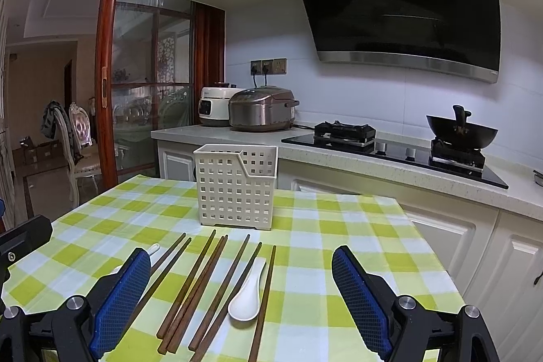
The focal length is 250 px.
From the cream perforated utensil holder @ (236, 189) to the green-checked table @ (342, 233) it is 0.226 m.
The real-world width of the cream perforated utensil holder @ (236, 189) is close to 0.145 m.
In camera coordinates, the cream perforated utensil holder @ (236, 189) has a depth of 0.457 m.
